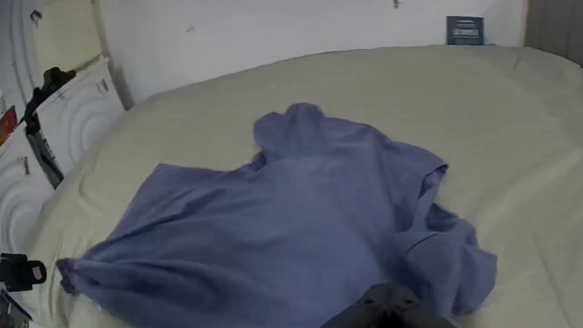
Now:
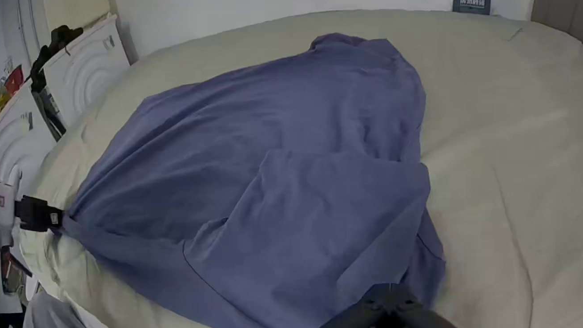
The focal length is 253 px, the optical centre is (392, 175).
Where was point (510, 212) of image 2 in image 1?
[551, 274]
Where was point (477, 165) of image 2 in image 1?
[514, 228]
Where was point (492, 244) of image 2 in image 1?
[540, 310]
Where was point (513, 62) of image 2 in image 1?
[522, 100]
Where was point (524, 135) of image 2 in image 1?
[551, 185]
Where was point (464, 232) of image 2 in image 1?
[513, 303]
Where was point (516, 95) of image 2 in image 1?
[534, 140]
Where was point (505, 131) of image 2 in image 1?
[533, 184]
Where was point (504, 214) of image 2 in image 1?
[547, 277]
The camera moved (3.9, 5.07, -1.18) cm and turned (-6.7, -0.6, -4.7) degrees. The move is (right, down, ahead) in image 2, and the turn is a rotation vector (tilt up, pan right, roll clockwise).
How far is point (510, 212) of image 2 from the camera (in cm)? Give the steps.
Match in image 1: (551, 274)
Lens distortion: too large to triangulate
Depth by eye ≈ 23.1 cm
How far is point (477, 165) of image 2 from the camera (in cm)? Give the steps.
Match in image 1: (514, 228)
Lens distortion: too large to triangulate
Depth by eye ≈ 27.2 cm
